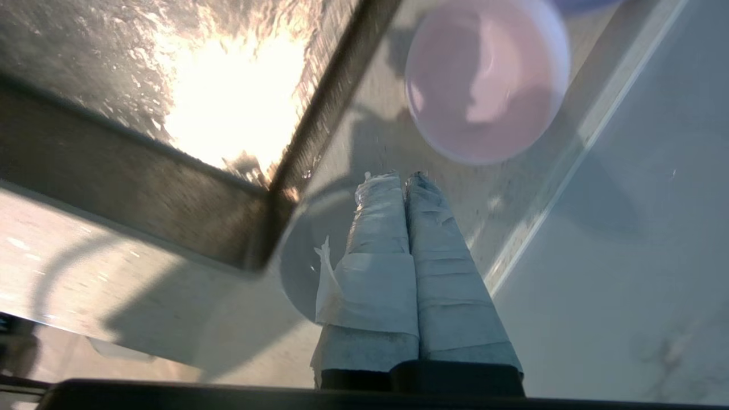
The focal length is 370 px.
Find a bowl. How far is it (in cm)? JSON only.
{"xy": [487, 77], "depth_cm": 28.9}
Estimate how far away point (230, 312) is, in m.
0.323
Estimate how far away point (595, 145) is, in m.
0.300
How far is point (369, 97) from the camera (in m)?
0.300
